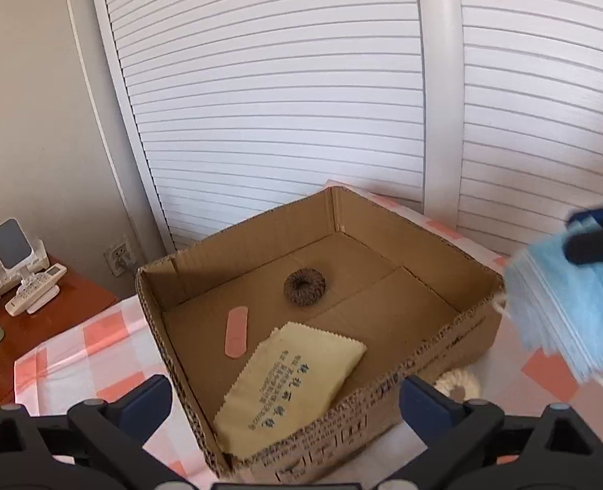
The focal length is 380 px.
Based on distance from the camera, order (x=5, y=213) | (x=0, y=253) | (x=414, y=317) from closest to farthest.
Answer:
(x=414, y=317) < (x=0, y=253) < (x=5, y=213)

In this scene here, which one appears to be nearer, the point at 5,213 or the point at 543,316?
the point at 543,316

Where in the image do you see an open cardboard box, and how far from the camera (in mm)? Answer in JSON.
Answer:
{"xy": [444, 350], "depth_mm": 242}

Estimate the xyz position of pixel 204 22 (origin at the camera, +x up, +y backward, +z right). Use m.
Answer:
(0.412, -0.595, -0.170)

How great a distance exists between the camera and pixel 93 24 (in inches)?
28.38

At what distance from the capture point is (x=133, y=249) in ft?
3.339

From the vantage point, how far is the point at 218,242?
0.400 m

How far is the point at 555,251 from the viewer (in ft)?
0.531

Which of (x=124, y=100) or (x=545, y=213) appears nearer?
(x=545, y=213)

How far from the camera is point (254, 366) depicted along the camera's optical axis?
30.5cm

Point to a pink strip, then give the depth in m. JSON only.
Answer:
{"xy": [237, 330], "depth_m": 0.352}

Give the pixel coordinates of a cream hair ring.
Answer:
[457, 385]

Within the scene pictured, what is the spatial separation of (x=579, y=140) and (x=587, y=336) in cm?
32.3

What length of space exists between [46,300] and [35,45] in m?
0.601

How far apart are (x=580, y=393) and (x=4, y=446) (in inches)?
14.77

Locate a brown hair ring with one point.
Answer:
(304, 288)

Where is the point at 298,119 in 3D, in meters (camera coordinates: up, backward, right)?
(0.210, -0.612, -0.003)

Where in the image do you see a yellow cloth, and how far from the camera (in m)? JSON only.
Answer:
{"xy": [291, 386], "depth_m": 0.286}

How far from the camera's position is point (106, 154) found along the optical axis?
88.0 centimetres

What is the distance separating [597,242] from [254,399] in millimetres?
256

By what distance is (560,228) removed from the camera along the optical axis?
41.5 centimetres

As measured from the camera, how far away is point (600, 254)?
135 millimetres
